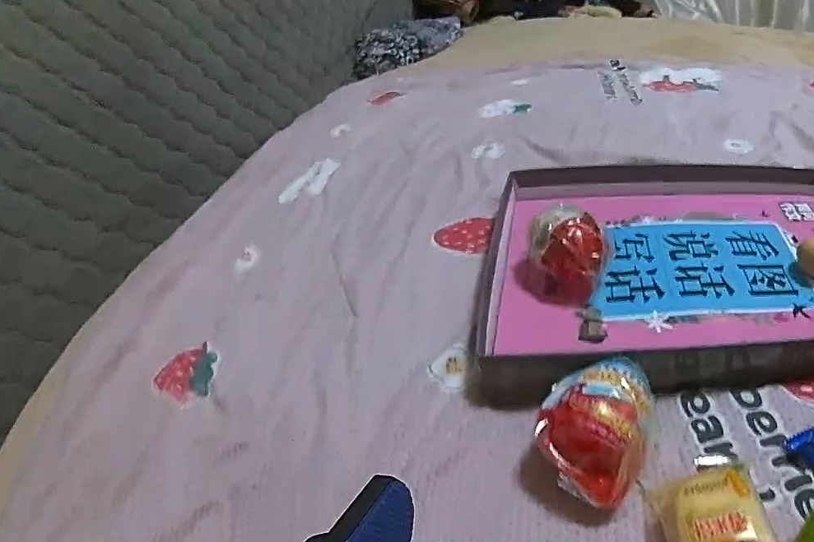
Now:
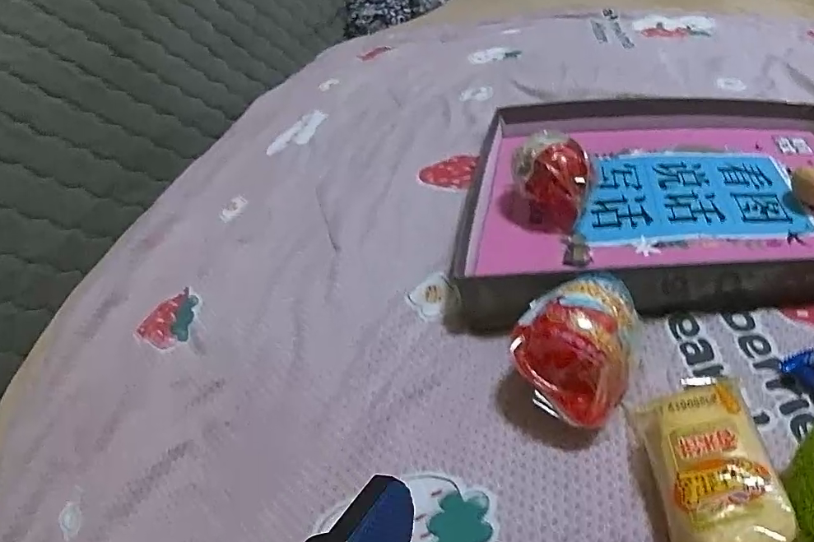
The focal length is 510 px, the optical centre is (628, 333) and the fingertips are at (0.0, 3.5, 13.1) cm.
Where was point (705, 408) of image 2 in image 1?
[718, 492]
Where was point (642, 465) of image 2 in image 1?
[658, 541]
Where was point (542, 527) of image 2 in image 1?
out of view
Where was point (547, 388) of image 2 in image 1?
[570, 470]
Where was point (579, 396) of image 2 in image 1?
[600, 477]
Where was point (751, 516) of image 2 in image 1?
out of view
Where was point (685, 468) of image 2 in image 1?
out of view
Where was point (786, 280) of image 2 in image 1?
[792, 356]
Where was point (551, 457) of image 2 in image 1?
[574, 533]
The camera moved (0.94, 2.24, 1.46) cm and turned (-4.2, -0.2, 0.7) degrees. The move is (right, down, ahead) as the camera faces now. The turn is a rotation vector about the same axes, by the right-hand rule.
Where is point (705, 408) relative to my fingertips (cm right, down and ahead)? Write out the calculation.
Match in image 1: (718, 492)
Lens distortion: too large to triangulate
Depth by eye ≈ 19.7 cm
Right of the camera = (x - centre x) × depth / focal length = (705 - 628) × 19.7 / 510 = 3.0 cm
Down from the camera = (y - centre y) × depth / focal length = (408 - 333) × 19.7 / 510 = 2.9 cm
From the fingertips = (right, down, depth) - fingertips = (3.0, 2.9, 19.7) - (0.0, 3.5, 13.1) = (3.0, -0.6, 6.6) cm
Between the fingers? no
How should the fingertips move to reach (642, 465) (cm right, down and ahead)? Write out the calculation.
Match in image 1: (658, 541)
Lens distortion: too large to triangulate
Depth by eye ≈ 20.8 cm
Right of the camera = (x - centre x) × depth / focal length = (642 - 628) × 20.8 / 510 = 0.6 cm
Down from the camera = (y - centre y) × depth / focal length = (465 - 333) × 20.8 / 510 = 5.4 cm
From the fingertips = (right, down, depth) - fingertips = (0.6, 5.4, 20.8) - (0.0, 3.5, 13.1) = (0.6, 1.9, 7.7) cm
Between the fingers? no
